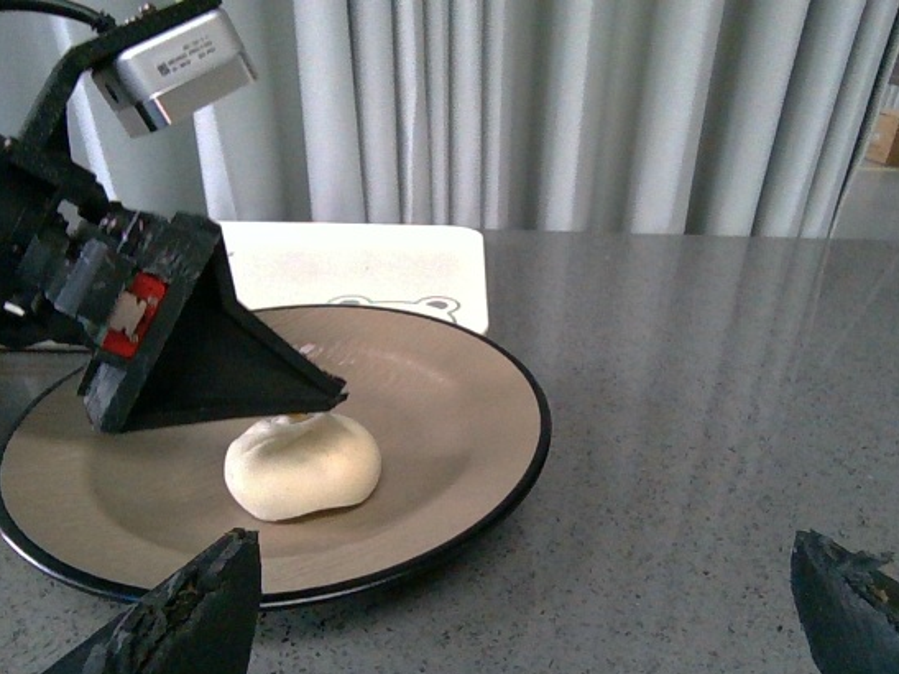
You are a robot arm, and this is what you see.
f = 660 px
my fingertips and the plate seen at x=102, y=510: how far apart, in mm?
About 197 millimeters
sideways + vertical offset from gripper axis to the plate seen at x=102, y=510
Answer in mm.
139 millimeters to the left; 84 millimeters down
